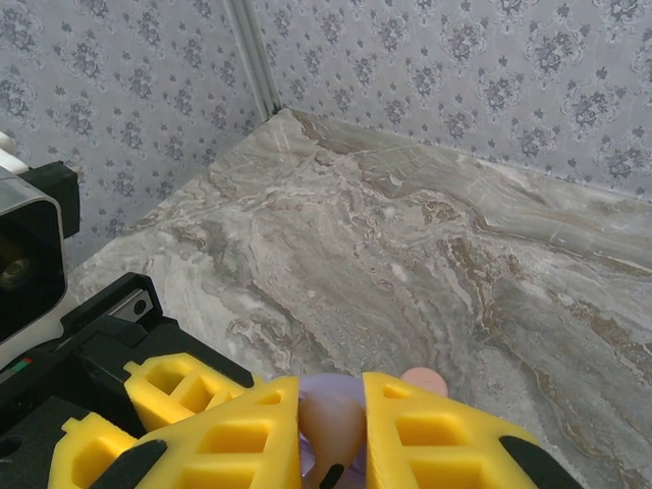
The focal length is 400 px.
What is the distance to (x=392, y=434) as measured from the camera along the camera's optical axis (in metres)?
0.07

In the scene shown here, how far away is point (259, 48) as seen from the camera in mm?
783

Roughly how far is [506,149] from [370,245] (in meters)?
0.27

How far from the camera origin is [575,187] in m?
0.54

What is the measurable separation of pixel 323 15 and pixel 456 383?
58.9cm

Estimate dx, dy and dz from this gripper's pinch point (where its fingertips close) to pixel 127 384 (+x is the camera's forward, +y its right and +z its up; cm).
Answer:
(2.3, -6.0, -0.6)

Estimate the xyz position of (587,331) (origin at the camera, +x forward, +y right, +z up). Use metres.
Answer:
(0.410, 0.269, -0.091)

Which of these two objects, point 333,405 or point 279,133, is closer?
point 333,405

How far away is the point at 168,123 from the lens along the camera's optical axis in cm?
71.5

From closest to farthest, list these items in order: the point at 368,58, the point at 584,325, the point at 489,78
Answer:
the point at 584,325, the point at 489,78, the point at 368,58

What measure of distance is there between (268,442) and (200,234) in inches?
23.05

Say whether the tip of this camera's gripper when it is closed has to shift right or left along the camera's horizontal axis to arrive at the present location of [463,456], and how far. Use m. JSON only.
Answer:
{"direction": "right", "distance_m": 0.019}

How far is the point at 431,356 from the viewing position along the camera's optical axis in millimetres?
423

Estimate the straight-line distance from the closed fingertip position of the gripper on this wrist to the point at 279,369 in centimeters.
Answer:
36.8

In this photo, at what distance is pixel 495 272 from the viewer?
0.48 m

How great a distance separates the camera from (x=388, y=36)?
0.60m

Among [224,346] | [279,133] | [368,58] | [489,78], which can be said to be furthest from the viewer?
[279,133]

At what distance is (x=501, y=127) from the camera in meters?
0.59

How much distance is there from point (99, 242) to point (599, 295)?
29.39 inches

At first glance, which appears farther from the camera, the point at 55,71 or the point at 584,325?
the point at 55,71

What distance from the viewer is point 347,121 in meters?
0.76

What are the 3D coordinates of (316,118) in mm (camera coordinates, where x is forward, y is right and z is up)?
(788, -23, 248)

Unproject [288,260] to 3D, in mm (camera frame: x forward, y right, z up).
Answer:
(550, -54, -22)

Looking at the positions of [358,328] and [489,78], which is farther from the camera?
[489,78]

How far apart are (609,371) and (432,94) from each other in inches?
17.51

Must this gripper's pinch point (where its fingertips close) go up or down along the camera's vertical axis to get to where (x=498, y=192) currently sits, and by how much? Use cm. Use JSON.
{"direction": "up", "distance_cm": 11.0}

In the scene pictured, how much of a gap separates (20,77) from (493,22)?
2.042 feet
